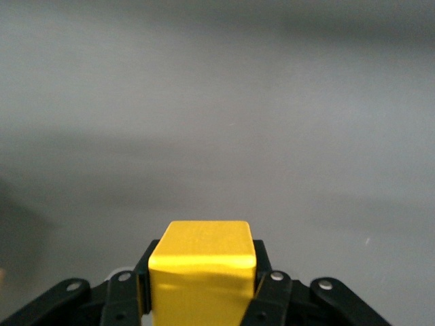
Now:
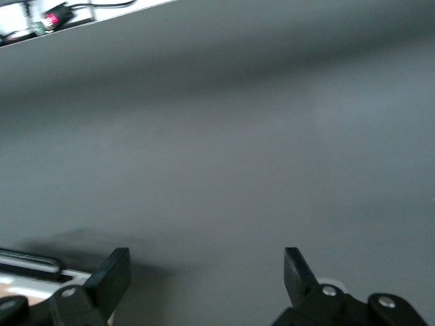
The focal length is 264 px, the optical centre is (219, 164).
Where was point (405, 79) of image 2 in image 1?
[403, 98]
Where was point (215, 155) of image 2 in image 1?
[135, 113]
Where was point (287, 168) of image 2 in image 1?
[218, 157]
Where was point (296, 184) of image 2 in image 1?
[223, 180]
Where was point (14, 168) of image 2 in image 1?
out of view
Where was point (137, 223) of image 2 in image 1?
[22, 163]
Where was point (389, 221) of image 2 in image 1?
[312, 253]
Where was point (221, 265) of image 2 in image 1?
[113, 239]
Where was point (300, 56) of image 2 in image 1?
[285, 16]
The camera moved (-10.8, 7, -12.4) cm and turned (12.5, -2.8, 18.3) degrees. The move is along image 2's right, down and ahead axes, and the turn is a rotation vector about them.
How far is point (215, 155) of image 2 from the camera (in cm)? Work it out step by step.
In image 1: (135, 113)
Lens distortion: small
Corrected for the turn = (135, 113) rotated by (-12.5, 2.8, -18.3) degrees = (147, 197)
Shift in x = 147 - 215 = -68 px
Pixels from centre = 147 - 219 = -72 px
Depth = (focal length * move right - pixels from centre * move ahead) / shift = (264 * (-10.8) - (-72) * (-12.4)) / (-68) = (-2851.2 - 892.8) / (-68) = -3744 / (-68) = 55.1 cm
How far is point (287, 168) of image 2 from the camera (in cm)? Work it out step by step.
In image 1: (218, 157)
Lens distortion: small
Corrected for the turn = (218, 157) rotated by (-12.5, 2.8, -18.3) degrees = (238, 213)
Shift in x = 238 - 287 = -49 px
Pixels from centre = 238 - 219 = 19 px
Depth = (focal length * move right - pixels from centre * move ahead) / shift = (264 * (-10.8) - 19 * (-12.4)) / (-49) = (-2851.2 - (-235.6)) / (-49) = -2615.6 / (-49) = 53.4 cm
